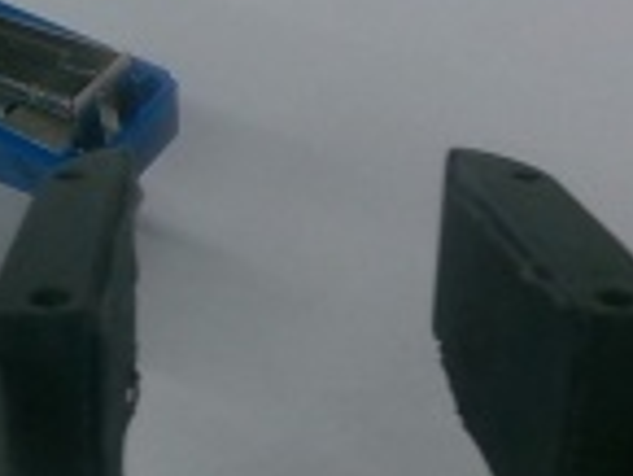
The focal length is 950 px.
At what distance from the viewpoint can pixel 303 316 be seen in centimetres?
16.1

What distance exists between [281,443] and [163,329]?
27mm

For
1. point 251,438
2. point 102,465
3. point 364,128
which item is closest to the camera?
point 102,465

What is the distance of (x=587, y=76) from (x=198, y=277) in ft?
0.302

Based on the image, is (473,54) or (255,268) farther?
(473,54)

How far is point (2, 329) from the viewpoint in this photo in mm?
72

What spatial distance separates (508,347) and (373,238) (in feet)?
0.288

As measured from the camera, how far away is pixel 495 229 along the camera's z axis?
0.087 meters

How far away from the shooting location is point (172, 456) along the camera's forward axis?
145 millimetres

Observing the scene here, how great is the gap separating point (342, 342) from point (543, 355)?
0.081 m

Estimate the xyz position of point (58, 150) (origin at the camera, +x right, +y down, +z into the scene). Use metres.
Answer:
(-0.038, -0.013, 0.135)

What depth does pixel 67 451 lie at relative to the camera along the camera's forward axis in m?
0.074

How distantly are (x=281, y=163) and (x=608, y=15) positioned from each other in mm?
84

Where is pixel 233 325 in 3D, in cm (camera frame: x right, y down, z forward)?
(-1.4, 1.4, 15.9)

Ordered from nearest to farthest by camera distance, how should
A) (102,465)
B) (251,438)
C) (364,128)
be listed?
(102,465)
(251,438)
(364,128)

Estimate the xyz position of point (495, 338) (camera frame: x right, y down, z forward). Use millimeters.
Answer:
(15, 9, 87)

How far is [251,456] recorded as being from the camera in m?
0.146

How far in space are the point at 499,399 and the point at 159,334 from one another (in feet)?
0.271

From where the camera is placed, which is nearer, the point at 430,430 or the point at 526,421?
the point at 526,421

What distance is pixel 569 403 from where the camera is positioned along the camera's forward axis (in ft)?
0.249

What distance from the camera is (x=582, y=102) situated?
195mm

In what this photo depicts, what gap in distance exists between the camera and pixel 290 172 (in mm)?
180

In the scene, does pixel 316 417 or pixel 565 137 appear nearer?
pixel 316 417
